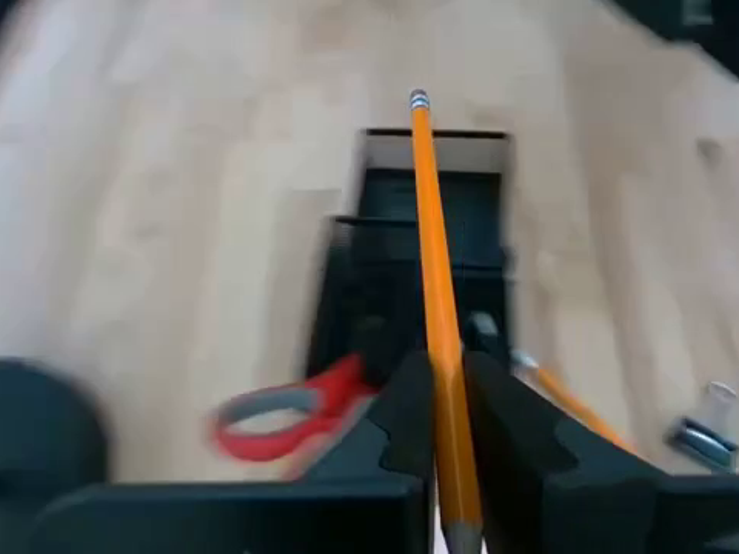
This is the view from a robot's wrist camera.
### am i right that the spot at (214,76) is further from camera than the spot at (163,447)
yes

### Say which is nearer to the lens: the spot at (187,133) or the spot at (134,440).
the spot at (134,440)

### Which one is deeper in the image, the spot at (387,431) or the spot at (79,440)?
the spot at (79,440)

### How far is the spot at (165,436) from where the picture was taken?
31.8 centimetres

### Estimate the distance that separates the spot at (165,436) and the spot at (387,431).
29.1 centimetres

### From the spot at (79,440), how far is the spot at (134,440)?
3.2 centimetres

